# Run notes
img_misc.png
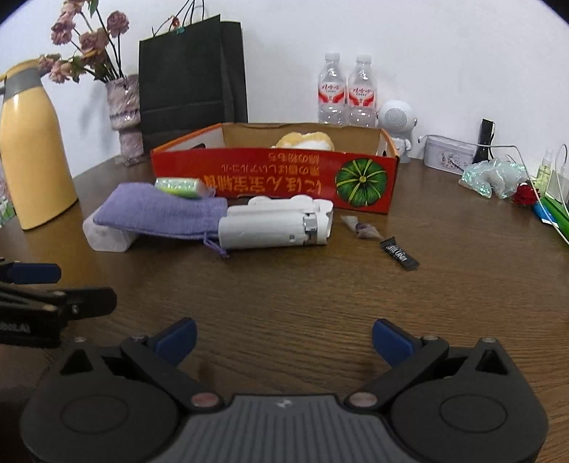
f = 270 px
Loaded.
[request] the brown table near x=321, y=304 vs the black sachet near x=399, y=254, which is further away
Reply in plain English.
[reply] the black sachet
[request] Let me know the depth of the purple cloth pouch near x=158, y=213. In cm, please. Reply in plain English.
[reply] Looks like 25.4 centimetres.
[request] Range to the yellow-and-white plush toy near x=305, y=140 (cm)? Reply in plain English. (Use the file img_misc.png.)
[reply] I'd say 41.7 centimetres.
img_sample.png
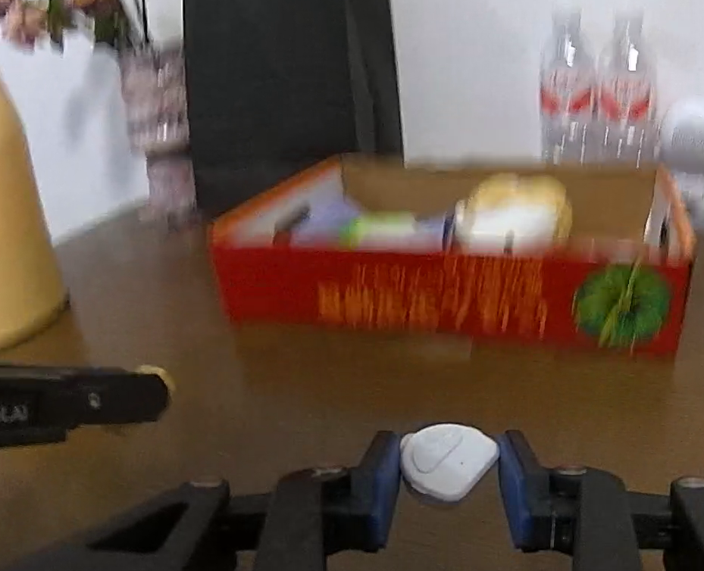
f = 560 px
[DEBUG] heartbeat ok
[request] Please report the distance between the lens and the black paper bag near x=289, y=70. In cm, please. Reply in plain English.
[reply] Maybe 60.4 centimetres.
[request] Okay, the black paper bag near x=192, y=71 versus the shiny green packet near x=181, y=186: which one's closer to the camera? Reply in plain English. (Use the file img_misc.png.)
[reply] The shiny green packet is closest.
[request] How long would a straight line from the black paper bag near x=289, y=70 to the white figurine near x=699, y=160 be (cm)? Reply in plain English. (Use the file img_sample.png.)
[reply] approx 44.7 centimetres
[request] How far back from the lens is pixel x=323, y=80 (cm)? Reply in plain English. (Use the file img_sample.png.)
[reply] Estimated at 58.7 centimetres.
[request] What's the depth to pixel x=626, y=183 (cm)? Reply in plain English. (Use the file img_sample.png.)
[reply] The camera is 47.2 centimetres from pixel x=626, y=183.
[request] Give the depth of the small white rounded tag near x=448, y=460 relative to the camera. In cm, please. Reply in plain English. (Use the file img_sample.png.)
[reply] Depth: 11.6 centimetres.
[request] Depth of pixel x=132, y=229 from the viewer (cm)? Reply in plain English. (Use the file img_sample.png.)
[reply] 74.9 centimetres.
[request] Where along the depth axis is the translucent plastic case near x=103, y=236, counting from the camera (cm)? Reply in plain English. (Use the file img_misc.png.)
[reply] Maybe 24.5 centimetres.
